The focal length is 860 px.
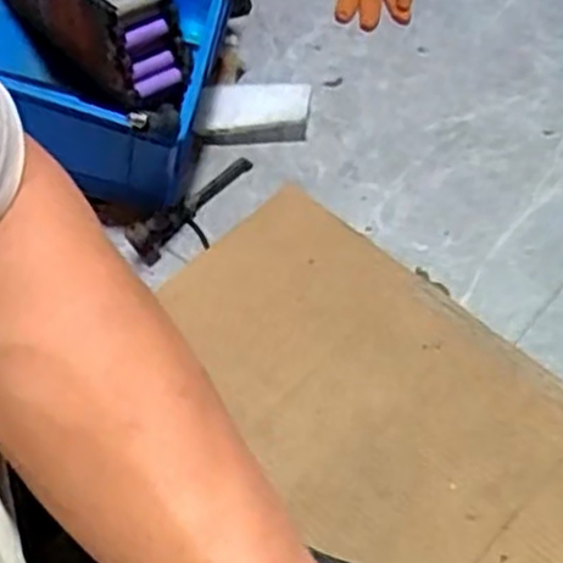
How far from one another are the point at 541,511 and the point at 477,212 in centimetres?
33.0

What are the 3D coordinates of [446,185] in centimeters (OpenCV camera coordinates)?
(18.9, -11.0, 97.7)

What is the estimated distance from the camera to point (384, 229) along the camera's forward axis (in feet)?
3.065

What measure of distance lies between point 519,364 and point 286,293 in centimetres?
24.4

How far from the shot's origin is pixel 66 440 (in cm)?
32.1

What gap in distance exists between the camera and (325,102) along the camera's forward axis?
3.449ft

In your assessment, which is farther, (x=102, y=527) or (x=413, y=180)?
(x=413, y=180)

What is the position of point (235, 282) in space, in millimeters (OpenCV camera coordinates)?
(-48, 0, 910)

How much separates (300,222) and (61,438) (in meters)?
0.638

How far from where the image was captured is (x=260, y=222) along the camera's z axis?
3.084 feet

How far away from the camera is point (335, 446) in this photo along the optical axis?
31.44 inches

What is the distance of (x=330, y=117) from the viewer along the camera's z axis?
1.030 metres

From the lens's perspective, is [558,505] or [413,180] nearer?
[558,505]

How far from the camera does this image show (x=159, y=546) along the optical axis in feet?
1.036

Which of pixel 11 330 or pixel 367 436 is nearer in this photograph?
pixel 11 330

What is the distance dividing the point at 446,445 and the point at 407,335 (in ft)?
0.376

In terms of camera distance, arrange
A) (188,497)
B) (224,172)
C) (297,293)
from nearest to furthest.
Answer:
(188,497)
(297,293)
(224,172)

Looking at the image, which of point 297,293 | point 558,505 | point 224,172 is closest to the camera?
point 558,505

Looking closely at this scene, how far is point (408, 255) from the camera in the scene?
0.912 meters

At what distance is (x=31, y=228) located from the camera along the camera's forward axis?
0.335m

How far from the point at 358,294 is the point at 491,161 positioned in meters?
0.246

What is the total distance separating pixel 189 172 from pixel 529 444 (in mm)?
476

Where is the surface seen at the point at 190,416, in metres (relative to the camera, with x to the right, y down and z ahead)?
(-0.035, 0.052, 0.334)
